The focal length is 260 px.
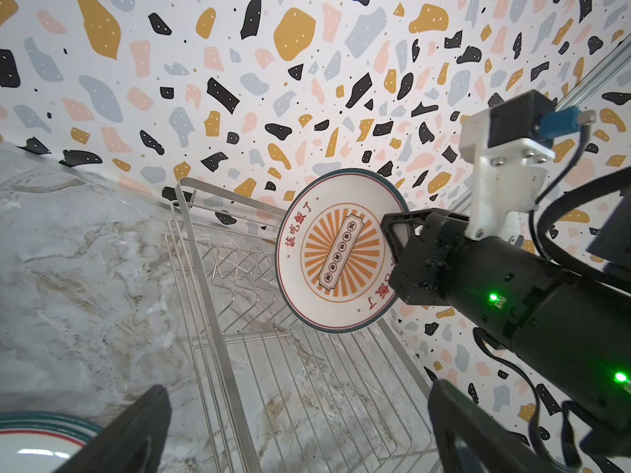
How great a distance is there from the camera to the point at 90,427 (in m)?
0.181

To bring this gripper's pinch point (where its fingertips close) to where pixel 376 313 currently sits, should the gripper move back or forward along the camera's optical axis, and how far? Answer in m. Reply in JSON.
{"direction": "forward", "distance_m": 0.175}

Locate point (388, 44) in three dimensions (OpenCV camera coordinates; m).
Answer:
(0.122, -0.304, 0.475)

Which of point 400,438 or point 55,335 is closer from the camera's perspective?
point 55,335

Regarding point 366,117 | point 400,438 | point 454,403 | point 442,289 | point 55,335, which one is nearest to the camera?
point 454,403

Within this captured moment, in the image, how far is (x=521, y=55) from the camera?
58.6 cm

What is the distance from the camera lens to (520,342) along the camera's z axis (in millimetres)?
156

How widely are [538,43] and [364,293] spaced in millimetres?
647

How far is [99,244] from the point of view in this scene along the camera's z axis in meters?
0.325

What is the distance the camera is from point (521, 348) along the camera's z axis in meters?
0.156

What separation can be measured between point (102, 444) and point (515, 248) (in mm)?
228

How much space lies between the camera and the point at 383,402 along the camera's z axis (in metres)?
0.481

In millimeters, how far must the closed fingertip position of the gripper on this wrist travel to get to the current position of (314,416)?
328

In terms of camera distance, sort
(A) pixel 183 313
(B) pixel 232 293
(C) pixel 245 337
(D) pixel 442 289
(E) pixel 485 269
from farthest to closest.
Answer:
(B) pixel 232 293
(C) pixel 245 337
(A) pixel 183 313
(D) pixel 442 289
(E) pixel 485 269

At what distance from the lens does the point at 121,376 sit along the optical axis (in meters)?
0.244

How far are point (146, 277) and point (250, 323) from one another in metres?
0.159

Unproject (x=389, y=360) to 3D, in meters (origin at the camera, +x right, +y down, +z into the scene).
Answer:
(0.164, 0.264, 0.597)

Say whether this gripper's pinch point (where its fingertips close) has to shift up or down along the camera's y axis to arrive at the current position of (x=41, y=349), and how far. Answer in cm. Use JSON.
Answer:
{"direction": "down", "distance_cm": 4.0}

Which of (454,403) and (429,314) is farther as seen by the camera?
(429,314)

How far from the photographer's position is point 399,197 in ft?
0.930

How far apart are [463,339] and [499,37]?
24.96 inches

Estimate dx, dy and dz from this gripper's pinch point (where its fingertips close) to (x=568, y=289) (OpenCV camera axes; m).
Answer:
(0.143, -0.028, 0.059)

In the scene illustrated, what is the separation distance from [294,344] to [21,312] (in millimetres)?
332

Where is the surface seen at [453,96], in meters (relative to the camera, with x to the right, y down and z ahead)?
(0.286, -0.271, 0.586)

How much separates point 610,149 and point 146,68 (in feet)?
3.073

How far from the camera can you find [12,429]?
15.6 cm
